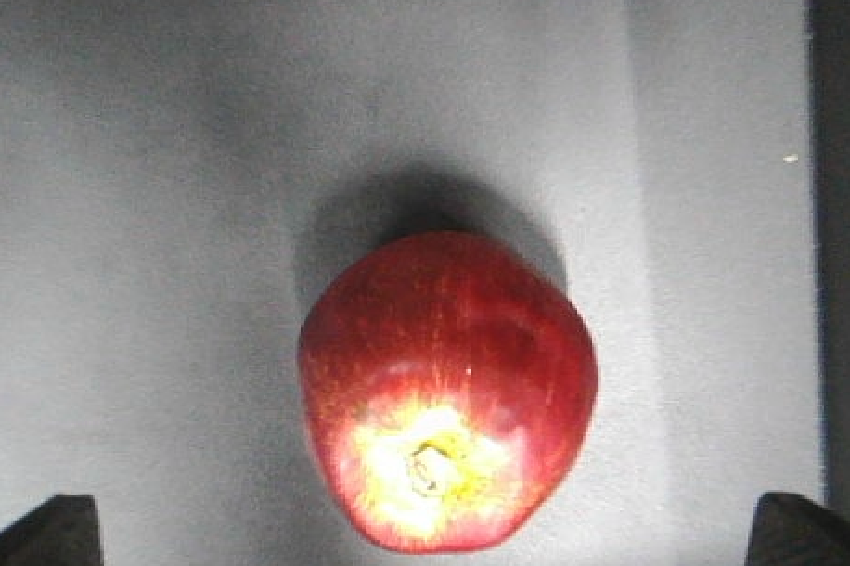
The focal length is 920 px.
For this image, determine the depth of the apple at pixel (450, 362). 192 millimetres
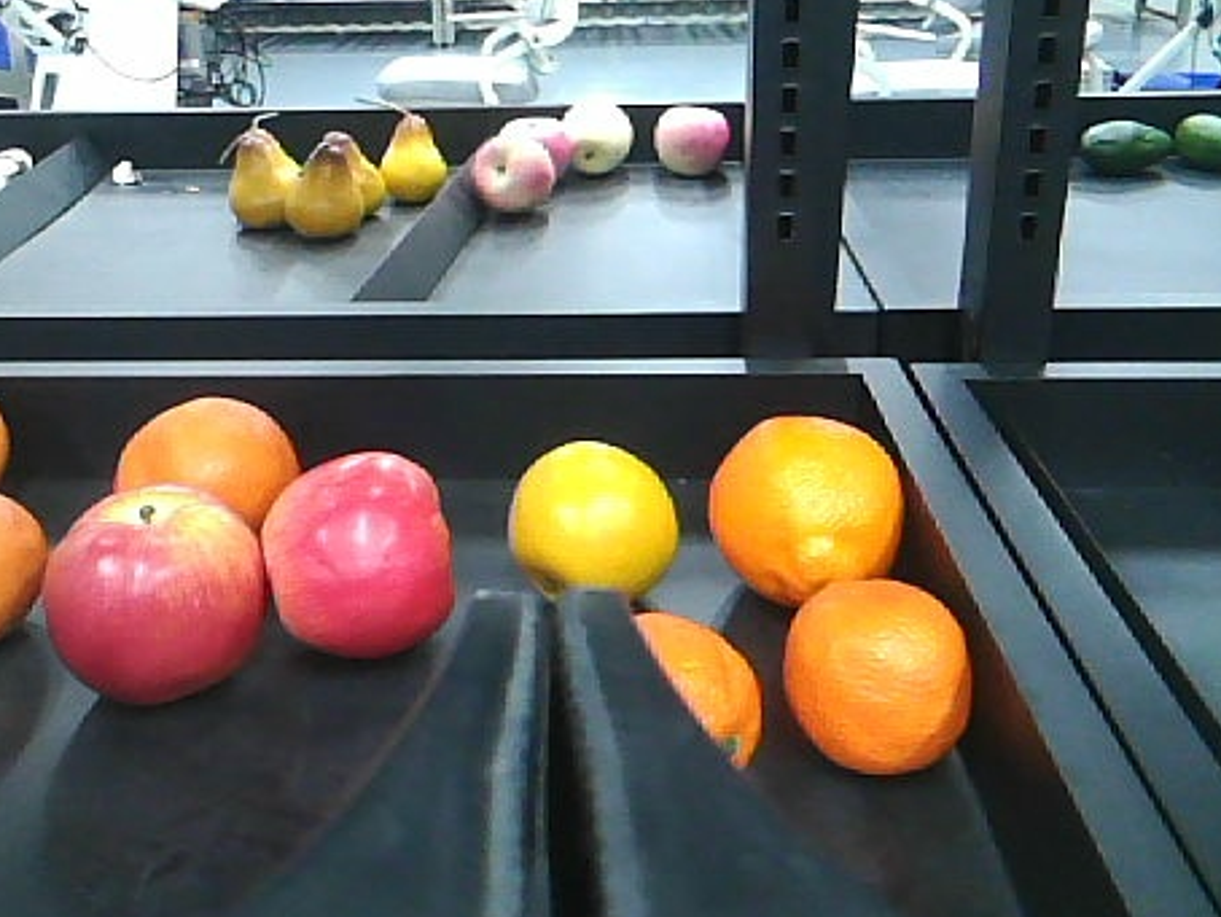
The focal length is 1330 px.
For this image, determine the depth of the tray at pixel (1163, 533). 720 millimetres
